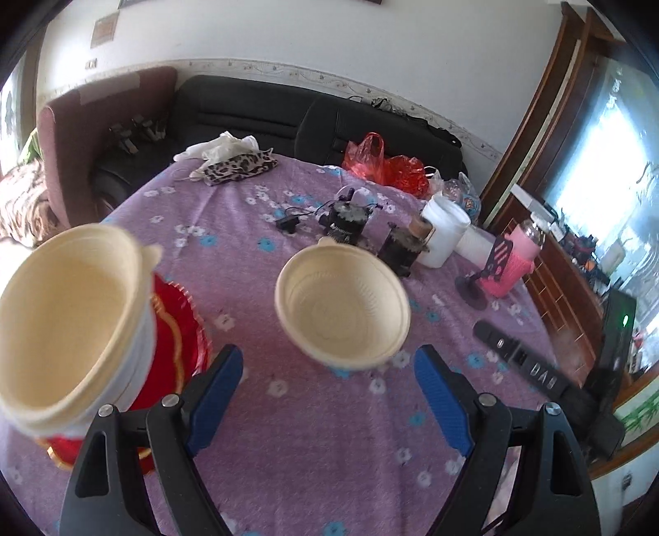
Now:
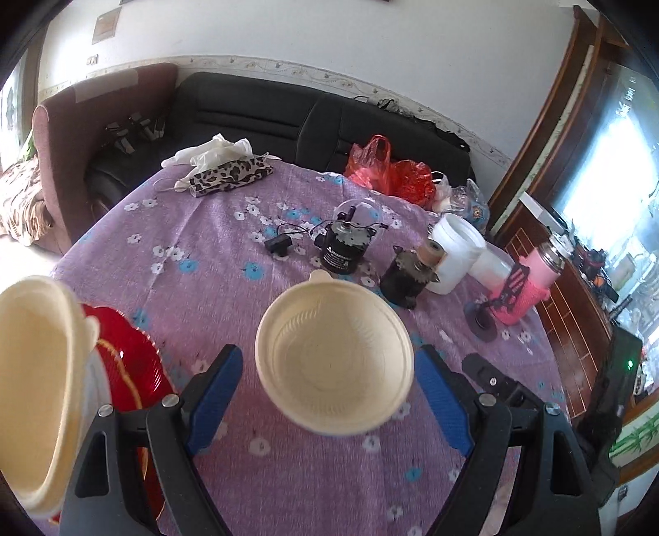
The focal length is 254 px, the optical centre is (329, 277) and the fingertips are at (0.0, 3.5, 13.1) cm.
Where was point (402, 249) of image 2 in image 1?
[395, 225]
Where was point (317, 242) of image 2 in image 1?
[321, 221]
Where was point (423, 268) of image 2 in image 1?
[414, 240]
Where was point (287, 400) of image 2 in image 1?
[304, 340]
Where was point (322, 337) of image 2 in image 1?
[329, 295]
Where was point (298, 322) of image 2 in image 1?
[308, 282]
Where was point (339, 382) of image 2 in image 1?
[346, 332]
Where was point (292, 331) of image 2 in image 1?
[304, 288]
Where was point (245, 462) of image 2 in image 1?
[264, 403]
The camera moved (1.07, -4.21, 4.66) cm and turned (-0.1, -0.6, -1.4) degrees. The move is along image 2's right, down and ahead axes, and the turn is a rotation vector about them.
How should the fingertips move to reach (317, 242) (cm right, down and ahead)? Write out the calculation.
Same point in image 1: (321, 221)
Lens distortion: small
Without the rotation = (321, 221) rotated by (0.1, 0.6, 1.4) degrees = (325, 220)
Parallax in y = 220 - 242 = -22 px
Pixels from centre = 220 - 277 = -57 px
Depth = (focal length · move down - pixels from centre · move ahead) / parallax = (254 · (-4.21) - (-57) · 4.66) / (-22) = (-1069.34 - (-265.62)) / (-22) = -803.72 / (-22) = 36.5 cm
Right of the camera = (x - centre x) · depth / focal length = (317 - 329) · 36.5 / 254 = -1.7 cm
Down from the camera = (y - centre y) · depth / focal length = (242 - 277) · 36.5 / 254 = -5.0 cm
Offset = (right, down, depth) - fingertips = (-1.7, -5.0, 36.5) - (0.0, 3.5, 13.1) = (-1.7, -8.5, 23.4) cm
Between the fingers? no
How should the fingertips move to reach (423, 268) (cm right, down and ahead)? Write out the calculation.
Same point in image 1: (414, 240)
Lens distortion: too large to triangulate
Estimated depth ≈ 32.9 cm
Right of the camera ≈ 12.8 cm
Down from the camera ≈ -1.3 cm
Offset = (right, down, depth) - fingertips = (12.8, -1.3, 32.9) - (0.0, 3.5, 13.1) = (12.8, -4.8, 19.8) cm
Between the fingers? no
